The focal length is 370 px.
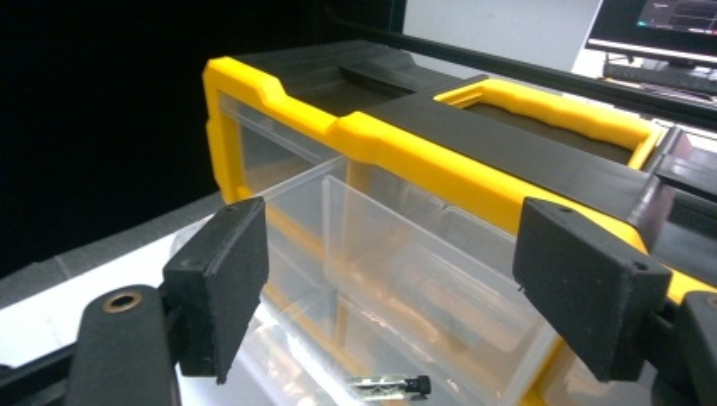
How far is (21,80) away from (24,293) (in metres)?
0.713

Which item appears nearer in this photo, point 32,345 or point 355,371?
point 355,371

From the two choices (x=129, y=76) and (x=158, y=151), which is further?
(x=158, y=151)

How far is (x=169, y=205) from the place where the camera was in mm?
1549

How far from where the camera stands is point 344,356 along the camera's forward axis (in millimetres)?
284

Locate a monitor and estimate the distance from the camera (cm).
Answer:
(660,21), 123.3 cm

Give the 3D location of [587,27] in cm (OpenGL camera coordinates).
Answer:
(84.4, 64.2, -133.9)

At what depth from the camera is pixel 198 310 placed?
6.7 cm

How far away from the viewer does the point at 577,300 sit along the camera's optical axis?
3.10 inches

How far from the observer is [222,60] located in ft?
0.811

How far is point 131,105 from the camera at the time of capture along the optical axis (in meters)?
1.234

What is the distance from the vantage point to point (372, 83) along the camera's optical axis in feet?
0.776

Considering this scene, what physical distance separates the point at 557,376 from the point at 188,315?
15.9cm

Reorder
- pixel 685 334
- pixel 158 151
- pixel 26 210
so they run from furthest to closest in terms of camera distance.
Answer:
pixel 158 151 > pixel 26 210 > pixel 685 334

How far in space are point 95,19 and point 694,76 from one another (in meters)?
1.915

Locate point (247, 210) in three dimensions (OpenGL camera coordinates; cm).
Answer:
(-2.7, -0.2, -9.0)

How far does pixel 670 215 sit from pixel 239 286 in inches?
6.23

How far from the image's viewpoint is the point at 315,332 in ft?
0.963
